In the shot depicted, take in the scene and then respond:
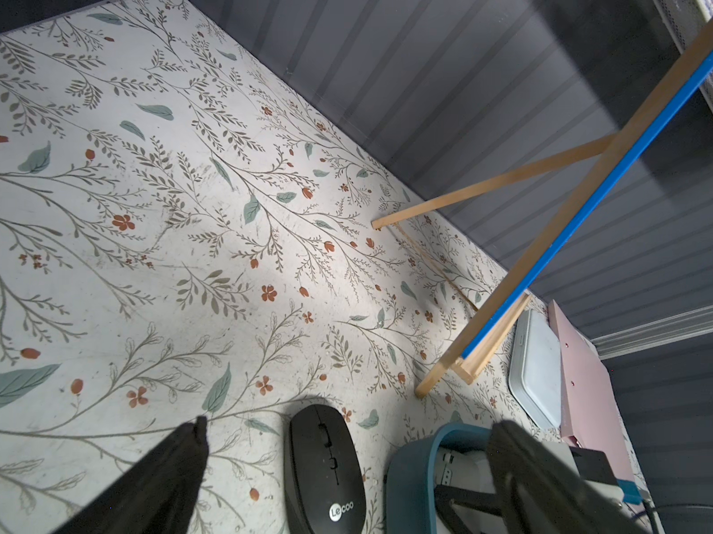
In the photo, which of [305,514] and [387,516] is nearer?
[305,514]

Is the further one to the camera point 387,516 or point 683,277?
point 683,277

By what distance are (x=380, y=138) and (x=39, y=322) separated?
507mm

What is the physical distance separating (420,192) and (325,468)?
504mm

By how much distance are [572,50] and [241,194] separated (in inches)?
18.71

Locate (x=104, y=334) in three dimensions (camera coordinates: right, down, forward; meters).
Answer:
(-0.170, 0.043, 0.194)

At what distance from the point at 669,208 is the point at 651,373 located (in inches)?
16.43

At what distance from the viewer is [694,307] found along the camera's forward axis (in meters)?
0.713

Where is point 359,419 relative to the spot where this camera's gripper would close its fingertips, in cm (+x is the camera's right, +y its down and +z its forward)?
(0.6, 8.5, 19.1)

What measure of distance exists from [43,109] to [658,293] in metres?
1.054

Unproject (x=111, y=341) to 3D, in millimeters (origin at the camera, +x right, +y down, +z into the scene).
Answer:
(-166, 47, 195)

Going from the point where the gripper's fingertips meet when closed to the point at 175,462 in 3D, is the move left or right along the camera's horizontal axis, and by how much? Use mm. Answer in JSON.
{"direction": "left", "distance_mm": 45}

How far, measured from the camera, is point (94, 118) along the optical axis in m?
0.253

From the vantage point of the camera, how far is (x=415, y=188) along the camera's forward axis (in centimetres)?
60.7

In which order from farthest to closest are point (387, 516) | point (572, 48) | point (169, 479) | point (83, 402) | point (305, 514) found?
point (572, 48) > point (387, 516) > point (305, 514) > point (83, 402) > point (169, 479)

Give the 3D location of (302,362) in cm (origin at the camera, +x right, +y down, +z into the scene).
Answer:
(-5.0, 8.2, 27.6)

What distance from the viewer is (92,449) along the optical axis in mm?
168

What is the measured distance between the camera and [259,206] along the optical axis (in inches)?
12.77

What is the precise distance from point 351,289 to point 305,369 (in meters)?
0.110

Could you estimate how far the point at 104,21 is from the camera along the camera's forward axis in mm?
304

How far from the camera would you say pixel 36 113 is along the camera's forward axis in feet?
0.743

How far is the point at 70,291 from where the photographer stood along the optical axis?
19.2 cm

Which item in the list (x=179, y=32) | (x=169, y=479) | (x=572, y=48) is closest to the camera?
(x=169, y=479)

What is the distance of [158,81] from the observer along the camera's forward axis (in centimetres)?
31.4

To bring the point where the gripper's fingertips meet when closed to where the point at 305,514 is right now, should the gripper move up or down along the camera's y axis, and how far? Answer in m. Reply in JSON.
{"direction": "down", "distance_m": 0.105}

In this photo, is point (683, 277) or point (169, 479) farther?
point (683, 277)

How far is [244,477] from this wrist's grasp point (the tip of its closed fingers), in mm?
164
